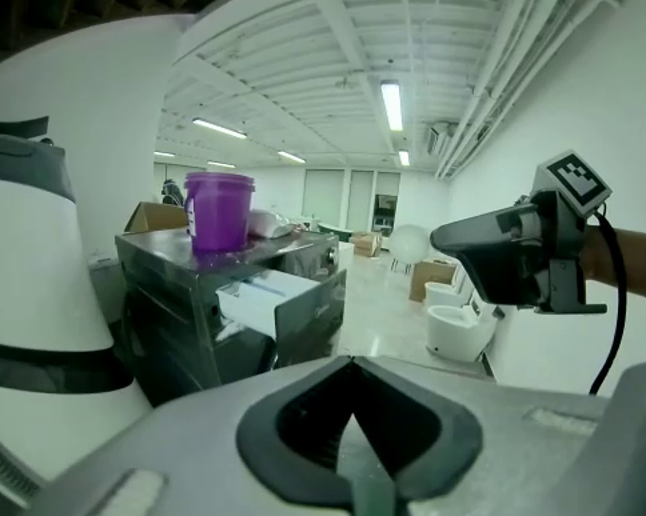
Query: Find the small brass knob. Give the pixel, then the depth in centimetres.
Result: not found
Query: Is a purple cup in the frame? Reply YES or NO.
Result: YES
